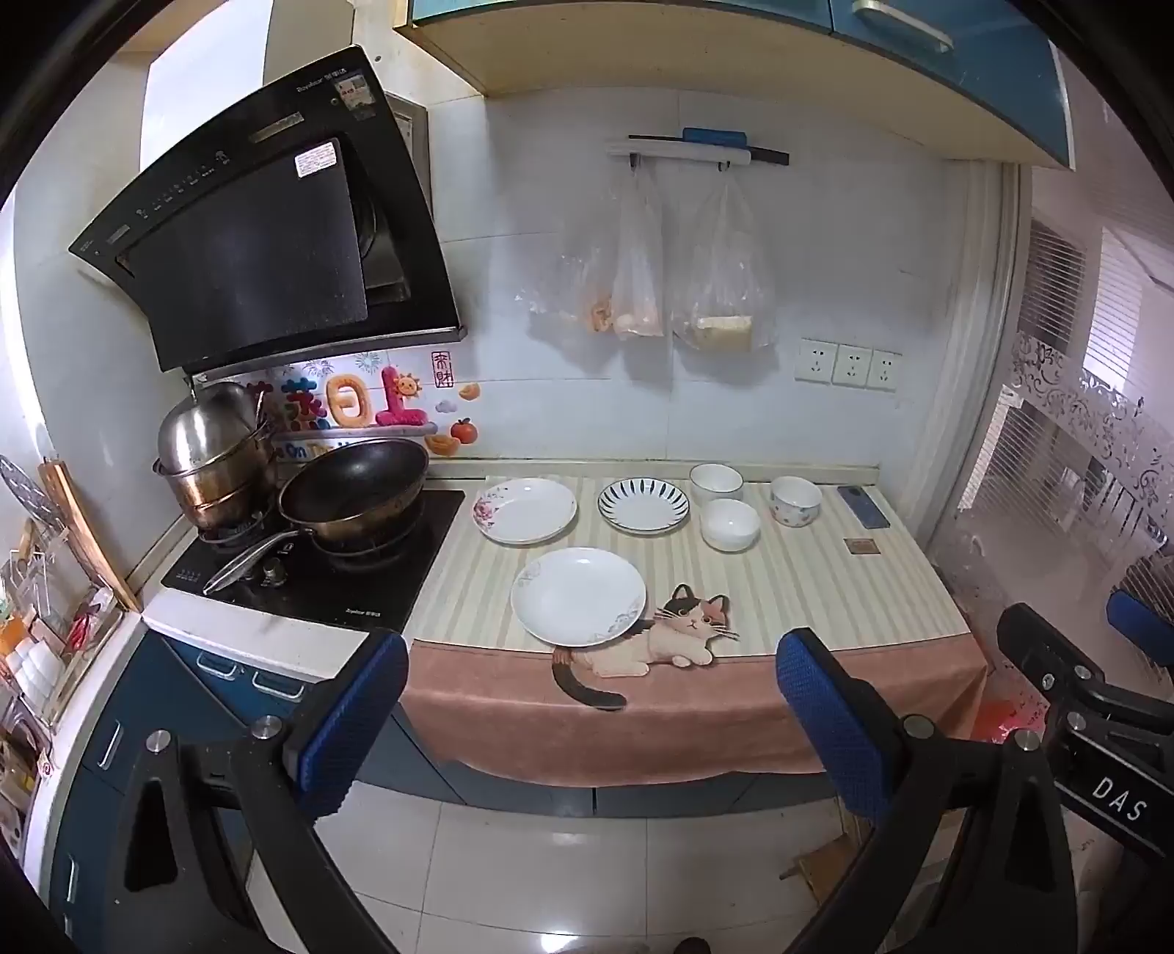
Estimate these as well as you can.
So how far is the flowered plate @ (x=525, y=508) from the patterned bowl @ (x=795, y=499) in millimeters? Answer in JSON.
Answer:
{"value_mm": 563}
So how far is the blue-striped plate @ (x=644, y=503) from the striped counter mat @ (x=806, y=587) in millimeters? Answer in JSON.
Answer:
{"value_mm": 369}
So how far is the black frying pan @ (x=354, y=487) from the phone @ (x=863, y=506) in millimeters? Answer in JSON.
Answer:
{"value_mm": 1104}
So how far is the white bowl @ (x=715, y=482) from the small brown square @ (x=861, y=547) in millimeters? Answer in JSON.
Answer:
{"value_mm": 338}
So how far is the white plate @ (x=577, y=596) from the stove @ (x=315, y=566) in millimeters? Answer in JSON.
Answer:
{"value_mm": 514}
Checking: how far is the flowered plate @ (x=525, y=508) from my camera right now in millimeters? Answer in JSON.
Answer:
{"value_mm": 910}
